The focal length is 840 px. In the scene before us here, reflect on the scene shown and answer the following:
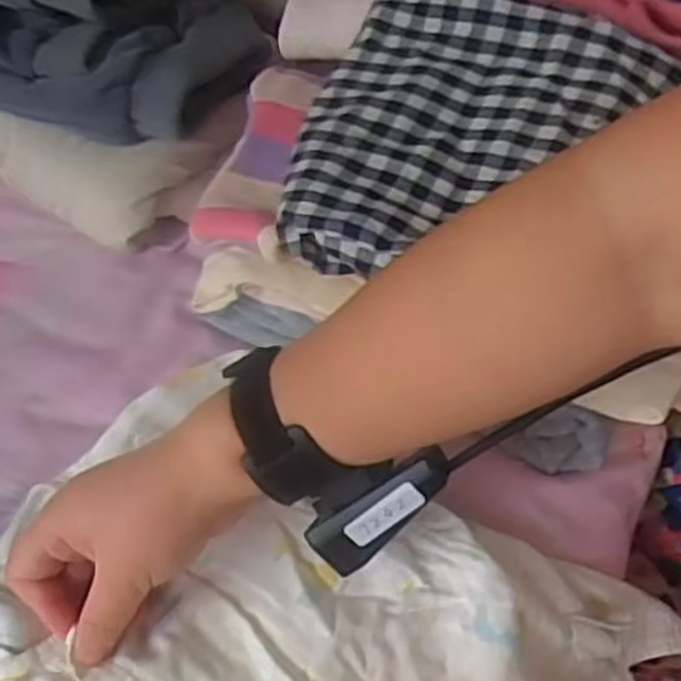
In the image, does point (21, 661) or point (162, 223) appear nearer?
point (21, 661)

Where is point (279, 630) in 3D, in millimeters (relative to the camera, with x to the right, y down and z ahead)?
(-29, 139, 394)

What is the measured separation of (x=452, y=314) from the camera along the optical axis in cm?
29.9

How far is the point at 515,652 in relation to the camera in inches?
15.35

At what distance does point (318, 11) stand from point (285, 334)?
0.716 ft

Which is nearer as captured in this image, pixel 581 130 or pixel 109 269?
pixel 581 130

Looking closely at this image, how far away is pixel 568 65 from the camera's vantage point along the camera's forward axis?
0.463 metres

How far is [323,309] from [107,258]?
205mm

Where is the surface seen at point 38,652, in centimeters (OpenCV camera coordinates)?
(-14.1, 14.6, 38.0)

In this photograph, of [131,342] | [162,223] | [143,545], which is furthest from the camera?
[162,223]

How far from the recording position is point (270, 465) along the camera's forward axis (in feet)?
1.139

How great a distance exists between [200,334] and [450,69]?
0.224m

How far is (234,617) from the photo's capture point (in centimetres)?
40.3

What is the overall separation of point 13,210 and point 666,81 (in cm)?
46.7

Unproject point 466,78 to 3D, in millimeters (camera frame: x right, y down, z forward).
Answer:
(68, -141, 471)

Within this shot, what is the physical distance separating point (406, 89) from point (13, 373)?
0.294 metres

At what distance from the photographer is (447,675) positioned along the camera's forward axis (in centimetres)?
39.4

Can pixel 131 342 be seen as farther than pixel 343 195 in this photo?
Yes

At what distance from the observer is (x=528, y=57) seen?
0.472m

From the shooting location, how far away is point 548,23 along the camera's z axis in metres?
0.470

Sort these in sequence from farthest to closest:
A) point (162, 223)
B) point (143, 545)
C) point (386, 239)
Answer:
point (162, 223), point (386, 239), point (143, 545)

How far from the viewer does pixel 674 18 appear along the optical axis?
0.510m

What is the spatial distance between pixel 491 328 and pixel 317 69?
0.345 meters
